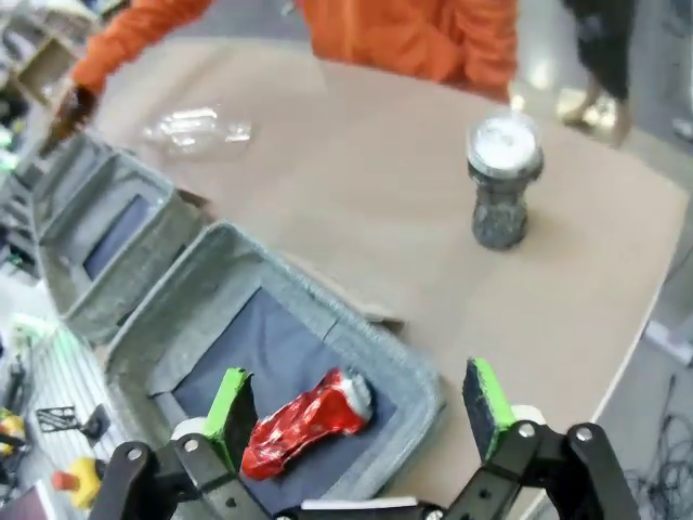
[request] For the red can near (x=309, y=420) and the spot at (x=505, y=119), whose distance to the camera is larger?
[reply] red can near (x=309, y=420)
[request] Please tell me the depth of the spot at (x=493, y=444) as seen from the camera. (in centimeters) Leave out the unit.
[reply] 10.3
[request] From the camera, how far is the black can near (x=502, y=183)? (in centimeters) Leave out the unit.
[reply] 26.6
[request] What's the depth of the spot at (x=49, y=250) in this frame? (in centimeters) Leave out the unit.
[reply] 52.1
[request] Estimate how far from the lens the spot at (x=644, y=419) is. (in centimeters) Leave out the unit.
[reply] 87.6
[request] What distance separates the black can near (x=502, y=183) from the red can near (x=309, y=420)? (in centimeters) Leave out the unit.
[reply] 23.7
